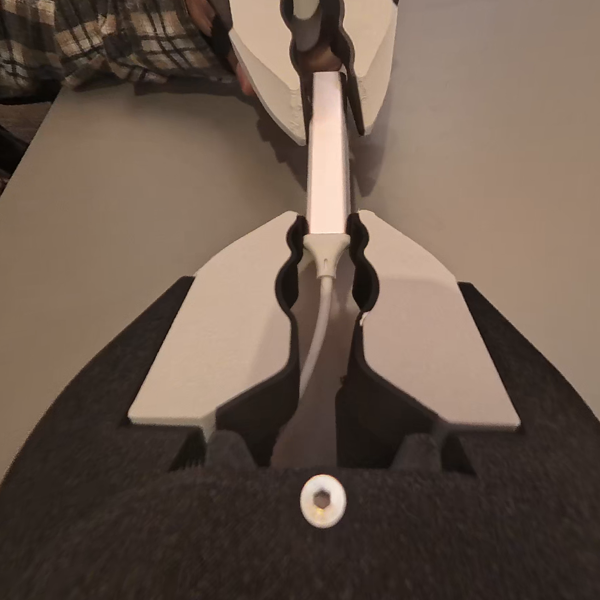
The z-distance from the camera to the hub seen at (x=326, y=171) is 5.2 inches.
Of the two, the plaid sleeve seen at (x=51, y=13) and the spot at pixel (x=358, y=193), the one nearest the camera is the spot at pixel (x=358, y=193).
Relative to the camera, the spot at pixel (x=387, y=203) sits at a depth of 8.7 inches.
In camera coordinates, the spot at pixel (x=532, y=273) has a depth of 7.4 inches.
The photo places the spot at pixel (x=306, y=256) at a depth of 8.7 inches.
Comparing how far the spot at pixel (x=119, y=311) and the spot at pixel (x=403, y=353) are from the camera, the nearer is the spot at pixel (x=403, y=353).
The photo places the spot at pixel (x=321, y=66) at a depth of 7.9 inches.
